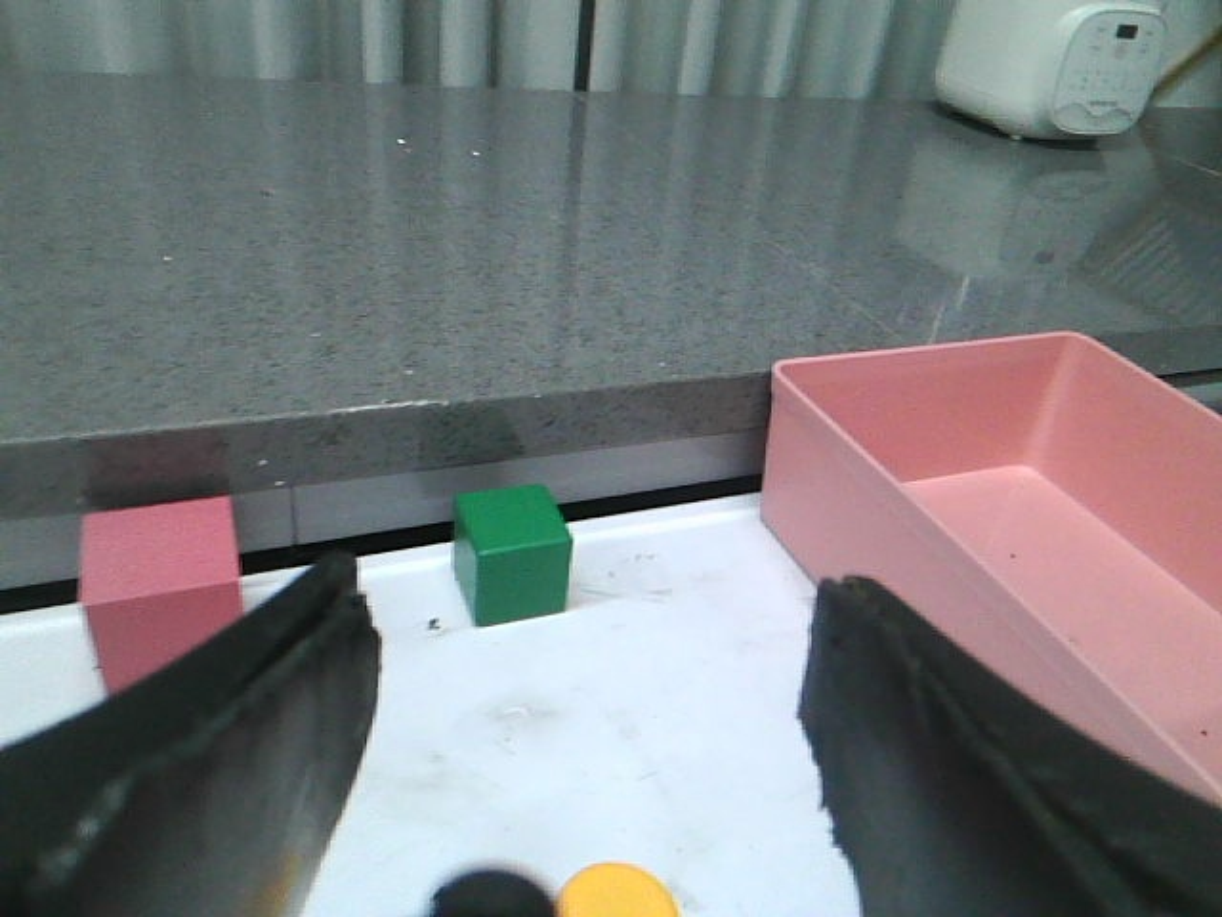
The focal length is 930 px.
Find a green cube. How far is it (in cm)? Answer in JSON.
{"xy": [510, 533], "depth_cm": 45.6}
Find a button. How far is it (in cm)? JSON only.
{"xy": [608, 889], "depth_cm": 28.1}
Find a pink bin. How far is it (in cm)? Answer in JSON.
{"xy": [1024, 486], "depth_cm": 63.1}
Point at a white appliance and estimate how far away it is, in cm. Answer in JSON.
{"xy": [1037, 67], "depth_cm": 104.7}
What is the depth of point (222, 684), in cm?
8.1
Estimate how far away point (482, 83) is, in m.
1.043
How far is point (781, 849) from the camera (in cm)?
38.4
